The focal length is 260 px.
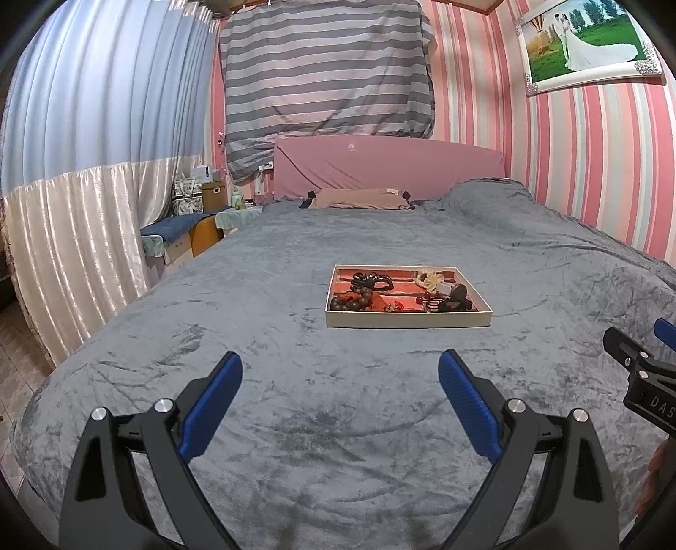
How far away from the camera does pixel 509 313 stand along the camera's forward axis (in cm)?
49.9

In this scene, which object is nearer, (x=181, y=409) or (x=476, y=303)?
(x=181, y=409)

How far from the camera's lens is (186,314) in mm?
497

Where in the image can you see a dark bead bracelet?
(351, 298)

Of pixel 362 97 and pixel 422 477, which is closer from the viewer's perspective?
pixel 422 477

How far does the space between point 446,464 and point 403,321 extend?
10.97 inches

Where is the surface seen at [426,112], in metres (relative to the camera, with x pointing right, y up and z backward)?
(0.706, 1.340, -1.722)

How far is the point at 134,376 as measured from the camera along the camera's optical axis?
31.0cm

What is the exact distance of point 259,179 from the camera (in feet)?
6.971

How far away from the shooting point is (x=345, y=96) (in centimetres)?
172.0

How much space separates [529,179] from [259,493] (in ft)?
7.427

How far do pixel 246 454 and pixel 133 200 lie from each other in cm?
165.3

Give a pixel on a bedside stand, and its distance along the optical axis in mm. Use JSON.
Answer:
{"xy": [186, 237], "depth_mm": 1763}

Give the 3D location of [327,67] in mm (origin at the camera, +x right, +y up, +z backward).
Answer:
(-96, 1682, -1581)

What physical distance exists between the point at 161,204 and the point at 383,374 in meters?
2.116

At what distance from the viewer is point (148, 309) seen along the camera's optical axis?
0.510 m

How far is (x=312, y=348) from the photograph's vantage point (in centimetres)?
42.0

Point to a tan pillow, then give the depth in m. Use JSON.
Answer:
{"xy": [359, 198], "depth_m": 1.838}

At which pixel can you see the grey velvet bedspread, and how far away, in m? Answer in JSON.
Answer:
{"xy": [296, 381], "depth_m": 0.353}

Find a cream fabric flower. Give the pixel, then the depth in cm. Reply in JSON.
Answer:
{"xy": [429, 279], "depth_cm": 61.3}

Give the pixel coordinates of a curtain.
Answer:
(76, 237)

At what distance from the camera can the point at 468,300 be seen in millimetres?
522
